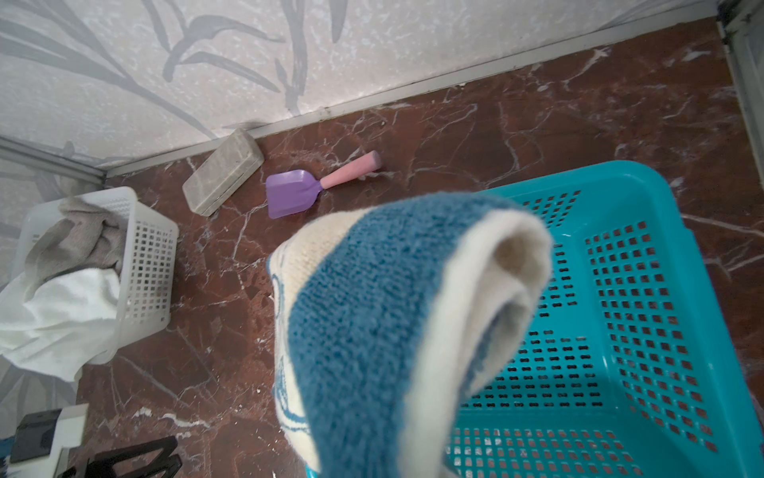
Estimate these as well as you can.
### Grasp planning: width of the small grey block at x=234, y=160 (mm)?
About 74 mm across.

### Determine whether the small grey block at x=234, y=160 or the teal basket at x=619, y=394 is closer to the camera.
The teal basket is the nearer one.

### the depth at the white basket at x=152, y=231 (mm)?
478 mm, roughly.

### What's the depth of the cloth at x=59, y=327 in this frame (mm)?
458 mm, roughly.

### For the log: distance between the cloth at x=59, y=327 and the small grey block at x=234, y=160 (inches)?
The distance is about 15.7 in.

